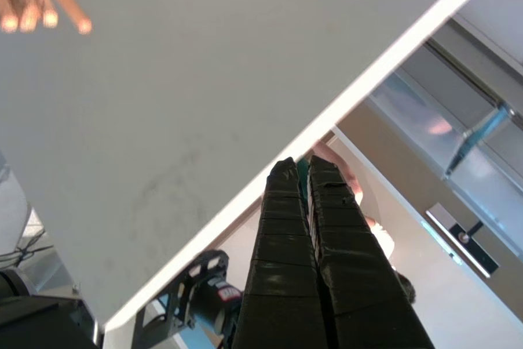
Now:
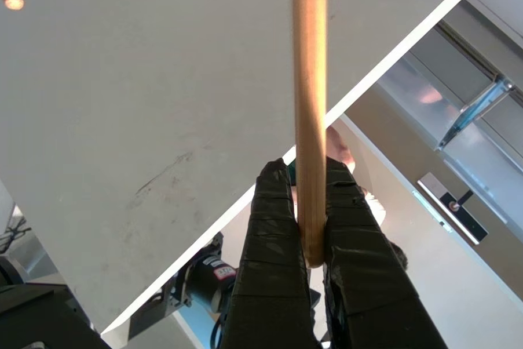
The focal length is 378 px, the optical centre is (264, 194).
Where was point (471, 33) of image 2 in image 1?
[473, 61]
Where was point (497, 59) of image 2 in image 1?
[498, 86]
